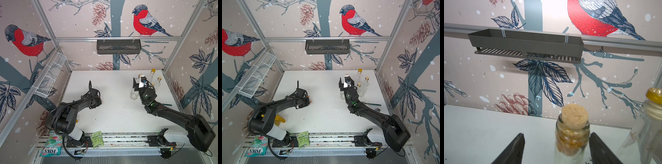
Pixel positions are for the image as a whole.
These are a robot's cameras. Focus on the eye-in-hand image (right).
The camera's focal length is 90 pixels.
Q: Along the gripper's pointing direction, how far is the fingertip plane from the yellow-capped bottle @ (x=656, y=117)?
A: 2.1 centimetres
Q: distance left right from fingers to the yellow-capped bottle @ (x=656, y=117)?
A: right by 11.6 centimetres
